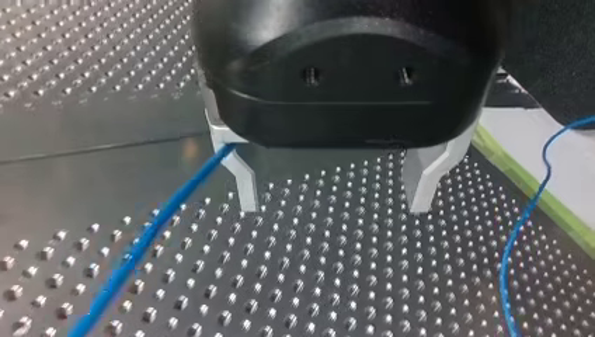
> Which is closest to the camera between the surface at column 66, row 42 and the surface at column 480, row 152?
surface at column 66, row 42
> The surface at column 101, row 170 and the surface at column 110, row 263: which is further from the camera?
surface at column 101, row 170
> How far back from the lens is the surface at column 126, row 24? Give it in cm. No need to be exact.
45
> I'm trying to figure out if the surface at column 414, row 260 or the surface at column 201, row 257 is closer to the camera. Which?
surface at column 201, row 257
